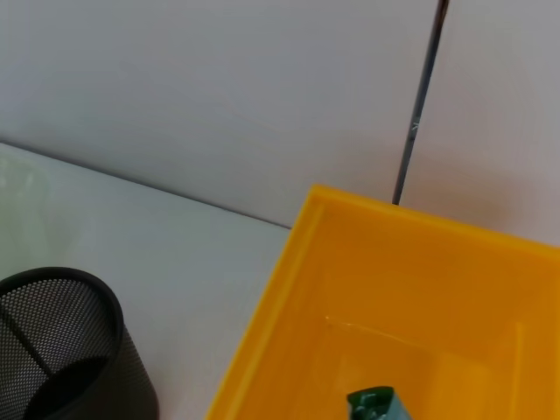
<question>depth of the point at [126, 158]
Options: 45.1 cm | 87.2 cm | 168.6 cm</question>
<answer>45.1 cm</answer>
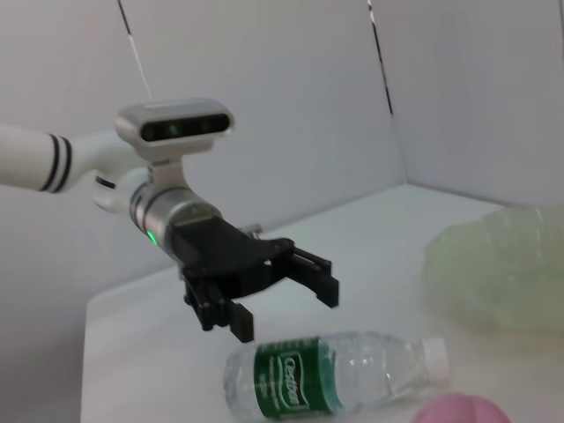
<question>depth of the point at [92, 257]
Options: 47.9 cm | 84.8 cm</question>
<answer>84.8 cm</answer>
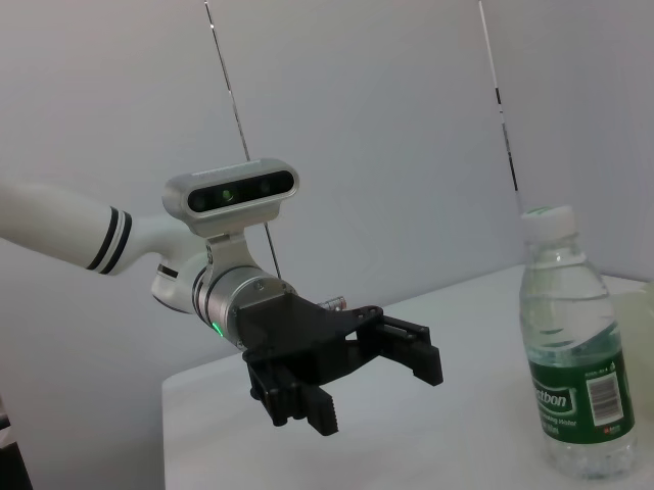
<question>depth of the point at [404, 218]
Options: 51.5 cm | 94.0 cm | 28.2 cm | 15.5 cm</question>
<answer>94.0 cm</answer>
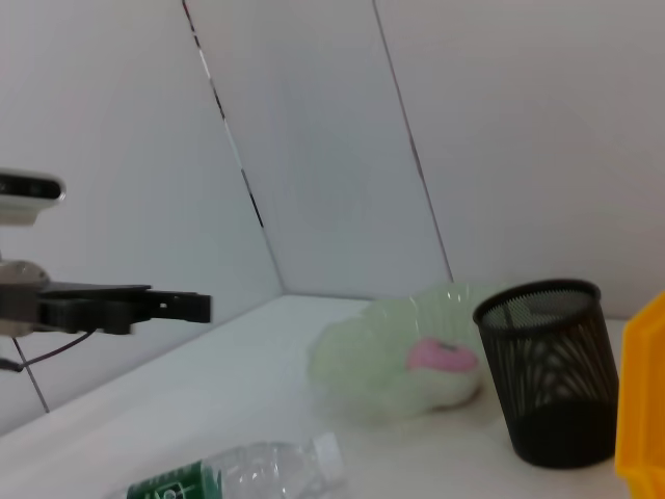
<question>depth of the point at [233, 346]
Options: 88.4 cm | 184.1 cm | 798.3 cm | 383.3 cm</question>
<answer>88.4 cm</answer>
